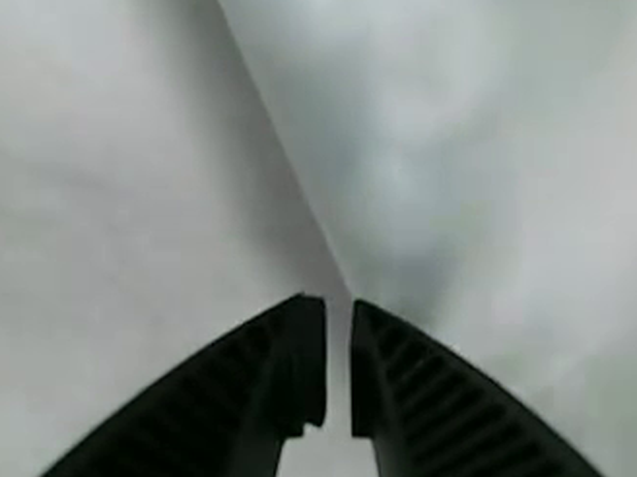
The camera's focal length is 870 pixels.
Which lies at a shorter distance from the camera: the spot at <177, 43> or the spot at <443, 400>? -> spot at <443, 400>
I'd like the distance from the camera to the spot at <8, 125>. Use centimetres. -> 15.4
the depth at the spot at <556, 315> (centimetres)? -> 14.8
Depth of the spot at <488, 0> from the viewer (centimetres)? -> 13.8
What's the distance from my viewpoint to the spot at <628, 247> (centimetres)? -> 14.5
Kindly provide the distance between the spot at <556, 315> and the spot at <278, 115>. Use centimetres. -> 5.8
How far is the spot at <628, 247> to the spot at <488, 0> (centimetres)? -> 4.7
